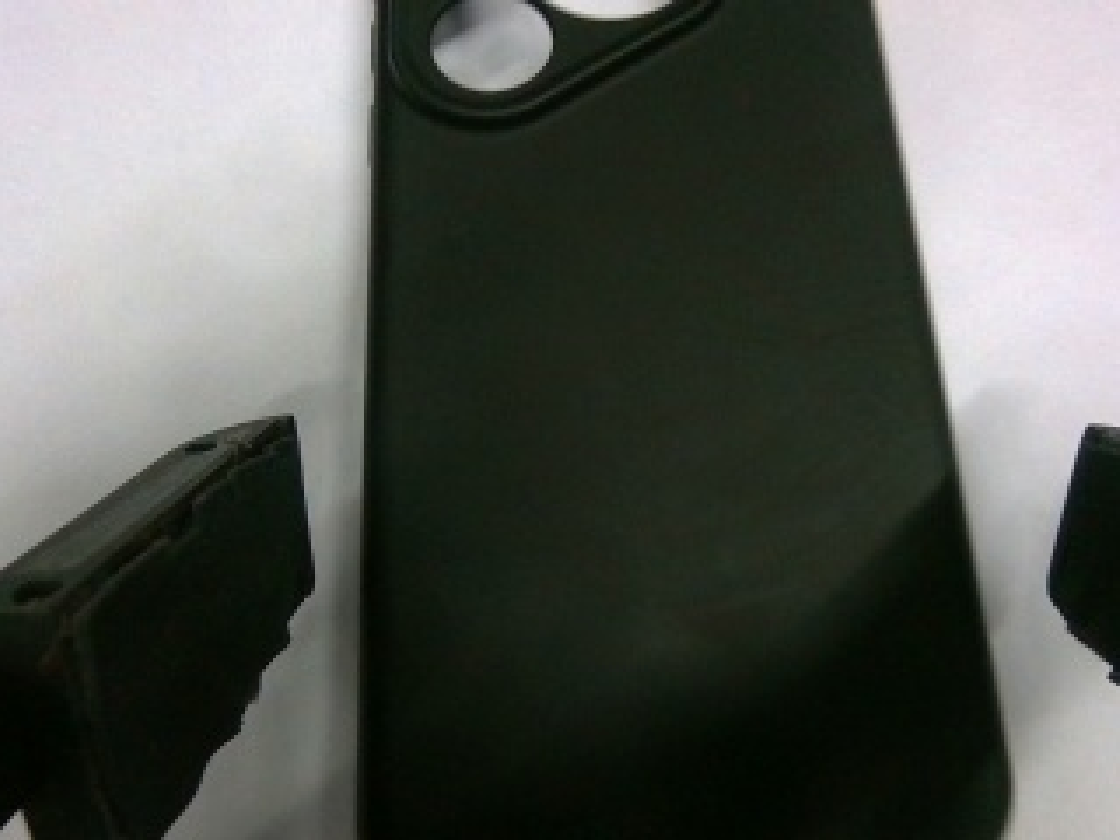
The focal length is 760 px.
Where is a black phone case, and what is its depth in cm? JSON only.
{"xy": [677, 656], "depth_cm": 8.5}
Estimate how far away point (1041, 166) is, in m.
0.119
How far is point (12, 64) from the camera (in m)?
0.115
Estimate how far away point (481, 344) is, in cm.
9.2
